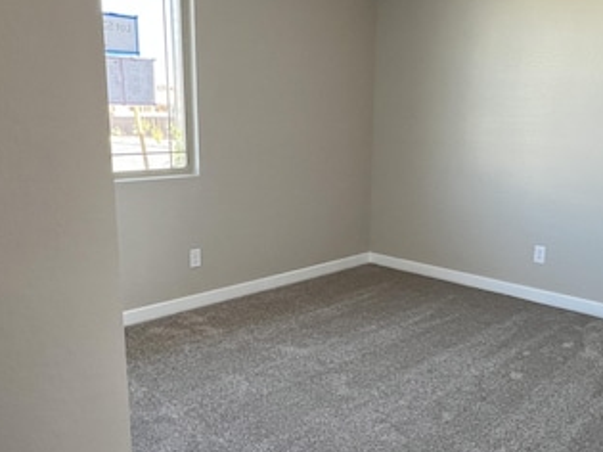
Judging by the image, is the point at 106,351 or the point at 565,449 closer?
the point at 106,351

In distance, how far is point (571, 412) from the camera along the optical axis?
8.13 feet

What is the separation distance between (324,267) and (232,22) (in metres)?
2.05

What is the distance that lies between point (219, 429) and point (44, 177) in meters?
1.58

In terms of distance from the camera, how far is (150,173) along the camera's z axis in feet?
11.8

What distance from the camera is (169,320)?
3.63 m

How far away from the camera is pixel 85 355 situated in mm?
1218

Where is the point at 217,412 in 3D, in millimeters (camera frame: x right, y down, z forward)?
(-373, 830, 2494)

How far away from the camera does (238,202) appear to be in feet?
13.2

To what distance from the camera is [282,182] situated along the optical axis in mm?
4267

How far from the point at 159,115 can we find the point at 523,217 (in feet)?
8.53

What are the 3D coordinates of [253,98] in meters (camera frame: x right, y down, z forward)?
(-0.33, -0.89, 3.95)

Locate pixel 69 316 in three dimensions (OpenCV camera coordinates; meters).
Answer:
(-0.48, 0.19, 1.18)

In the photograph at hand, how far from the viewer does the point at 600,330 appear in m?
3.45

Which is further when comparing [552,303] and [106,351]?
[552,303]

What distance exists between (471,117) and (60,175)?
3.61 m

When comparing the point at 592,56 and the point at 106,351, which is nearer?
the point at 106,351

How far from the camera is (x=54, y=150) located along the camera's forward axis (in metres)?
1.11

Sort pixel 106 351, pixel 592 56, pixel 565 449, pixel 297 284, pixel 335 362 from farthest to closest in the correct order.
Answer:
pixel 297 284
pixel 592 56
pixel 335 362
pixel 565 449
pixel 106 351

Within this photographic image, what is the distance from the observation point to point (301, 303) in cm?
397

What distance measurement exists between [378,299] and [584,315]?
138 centimetres

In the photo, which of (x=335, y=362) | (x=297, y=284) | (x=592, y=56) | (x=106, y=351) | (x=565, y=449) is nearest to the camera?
(x=106, y=351)

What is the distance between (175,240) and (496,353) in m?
2.09
